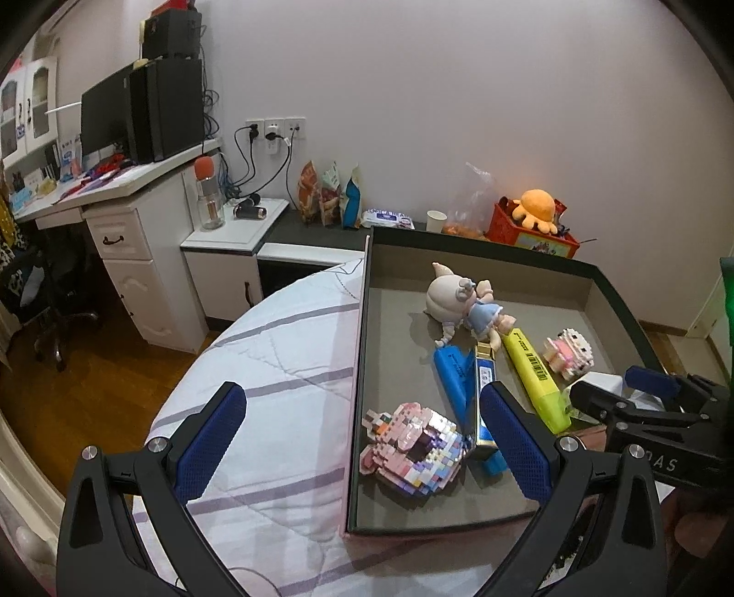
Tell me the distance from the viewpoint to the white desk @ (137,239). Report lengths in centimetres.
Estimated at 64.2 centimeters.
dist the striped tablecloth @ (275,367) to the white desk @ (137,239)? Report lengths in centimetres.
Close to 79.0 centimeters.
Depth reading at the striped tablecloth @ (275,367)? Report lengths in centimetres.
The camera is 19.8 centimeters from the striped tablecloth @ (275,367).
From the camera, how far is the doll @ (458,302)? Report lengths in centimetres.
That's 20.5 centimeters.
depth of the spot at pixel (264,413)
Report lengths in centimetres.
16.9 centimeters or so.
